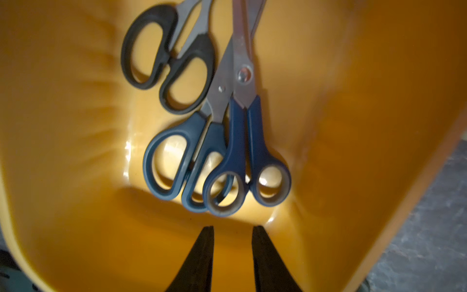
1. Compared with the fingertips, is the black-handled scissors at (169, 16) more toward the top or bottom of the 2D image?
The black-handled scissors at (169, 16) is closer to the top edge than the fingertips.
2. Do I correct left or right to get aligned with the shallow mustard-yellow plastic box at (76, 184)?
Left.
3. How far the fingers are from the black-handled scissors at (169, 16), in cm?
Distance is 12.8 cm.
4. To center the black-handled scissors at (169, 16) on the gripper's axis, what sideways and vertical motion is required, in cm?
Move 3.8 cm left and 10.8 cm up.
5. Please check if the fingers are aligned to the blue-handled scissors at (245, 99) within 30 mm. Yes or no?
no
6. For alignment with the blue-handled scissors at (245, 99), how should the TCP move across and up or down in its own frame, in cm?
You'd move 0.8 cm right and 6.4 cm up.
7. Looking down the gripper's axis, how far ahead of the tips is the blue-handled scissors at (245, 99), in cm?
4.4 cm or so.
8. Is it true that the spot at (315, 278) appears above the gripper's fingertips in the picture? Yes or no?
No.
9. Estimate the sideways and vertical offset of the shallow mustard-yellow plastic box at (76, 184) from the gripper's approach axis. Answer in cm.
Move 9.4 cm left and 2.4 cm up.
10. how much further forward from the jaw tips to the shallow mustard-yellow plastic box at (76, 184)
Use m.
0.015 m or so.
